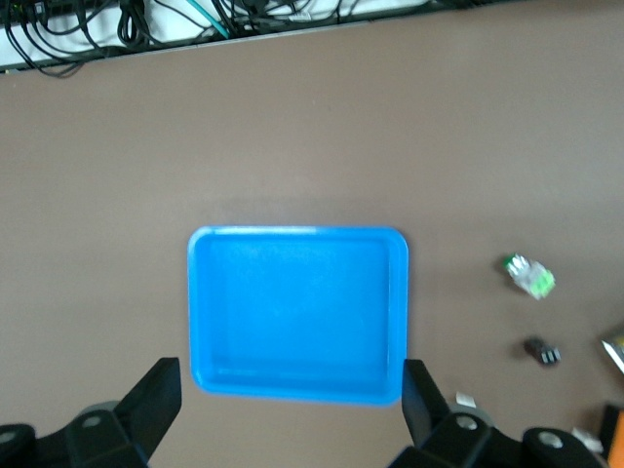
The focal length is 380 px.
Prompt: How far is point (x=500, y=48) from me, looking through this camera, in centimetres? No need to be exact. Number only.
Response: 53

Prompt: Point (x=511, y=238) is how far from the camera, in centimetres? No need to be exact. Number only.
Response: 55

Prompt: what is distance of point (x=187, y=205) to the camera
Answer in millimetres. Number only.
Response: 610

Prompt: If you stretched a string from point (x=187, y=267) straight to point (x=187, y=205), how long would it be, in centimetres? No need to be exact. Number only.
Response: 10

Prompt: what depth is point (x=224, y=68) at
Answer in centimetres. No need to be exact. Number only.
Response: 59

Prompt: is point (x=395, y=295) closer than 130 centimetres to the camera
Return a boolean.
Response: true

